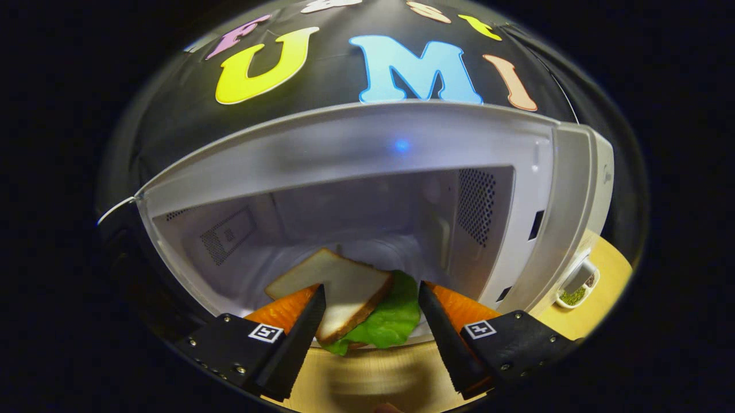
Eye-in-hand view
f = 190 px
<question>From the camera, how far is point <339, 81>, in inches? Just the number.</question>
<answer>12.8</answer>
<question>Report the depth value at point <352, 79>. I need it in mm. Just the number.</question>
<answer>326</answer>
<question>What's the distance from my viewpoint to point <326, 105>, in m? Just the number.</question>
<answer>0.342</answer>
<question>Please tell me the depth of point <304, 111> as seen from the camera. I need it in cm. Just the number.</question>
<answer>34.1</answer>
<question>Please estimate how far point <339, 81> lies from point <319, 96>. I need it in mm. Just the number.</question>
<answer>64</answer>
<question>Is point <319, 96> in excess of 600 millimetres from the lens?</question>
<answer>No</answer>
